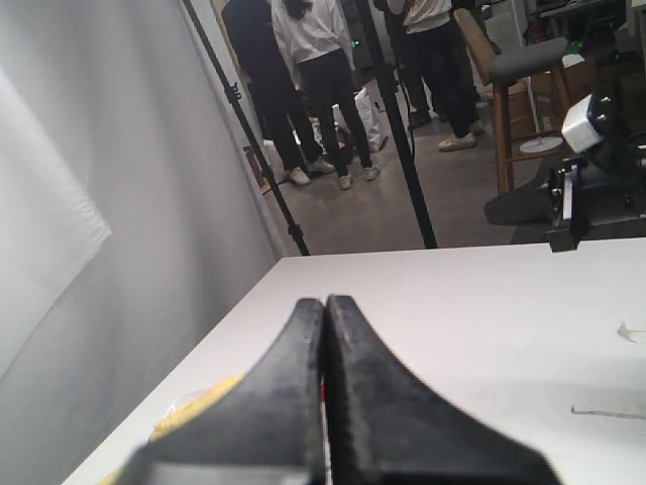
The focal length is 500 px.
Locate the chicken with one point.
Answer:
(197, 405)

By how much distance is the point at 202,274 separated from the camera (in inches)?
41.17

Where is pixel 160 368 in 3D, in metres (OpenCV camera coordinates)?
(-0.301, 0.277, 0.940)

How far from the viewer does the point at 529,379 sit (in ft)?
1.823

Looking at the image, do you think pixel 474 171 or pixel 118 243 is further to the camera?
pixel 474 171

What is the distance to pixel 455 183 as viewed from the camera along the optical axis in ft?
10.302

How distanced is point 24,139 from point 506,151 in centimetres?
232.1

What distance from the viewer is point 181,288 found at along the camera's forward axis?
0.996m

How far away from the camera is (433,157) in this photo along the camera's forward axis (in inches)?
147.91

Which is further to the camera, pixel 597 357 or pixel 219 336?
pixel 219 336

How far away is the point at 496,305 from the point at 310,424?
683 mm

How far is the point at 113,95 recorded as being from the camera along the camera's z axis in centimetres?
91.4

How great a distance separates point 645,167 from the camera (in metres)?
0.368

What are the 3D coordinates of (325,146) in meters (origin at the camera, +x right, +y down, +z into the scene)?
(0.030, -0.511, 3.405)

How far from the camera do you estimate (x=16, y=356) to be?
708 mm

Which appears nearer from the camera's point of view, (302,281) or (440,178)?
(302,281)

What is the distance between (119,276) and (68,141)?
0.791 feet

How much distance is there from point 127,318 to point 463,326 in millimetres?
575

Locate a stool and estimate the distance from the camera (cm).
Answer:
(530, 61), 221.5 cm
